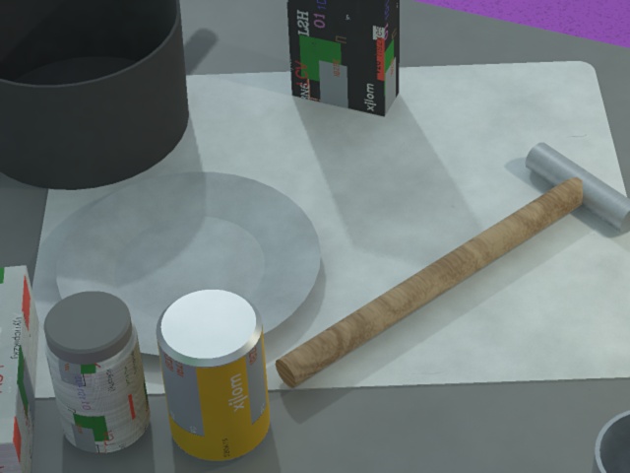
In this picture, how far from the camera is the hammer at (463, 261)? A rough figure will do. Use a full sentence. The hammer at (463, 261) lies at roughly 121 cm from the camera.
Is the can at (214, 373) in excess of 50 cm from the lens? yep
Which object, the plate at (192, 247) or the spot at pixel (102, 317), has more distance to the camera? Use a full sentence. Between the plate at (192, 247) and the spot at pixel (102, 317), the one lying at greater depth is the plate at (192, 247).
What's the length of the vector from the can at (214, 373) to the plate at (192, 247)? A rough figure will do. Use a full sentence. As the crow flies, the can at (214, 373) to the plate at (192, 247) is 25 cm.
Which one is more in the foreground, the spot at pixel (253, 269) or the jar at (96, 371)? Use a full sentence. Between the spot at pixel (253, 269) and the jar at (96, 371), the one more in the foreground is the jar at (96, 371).
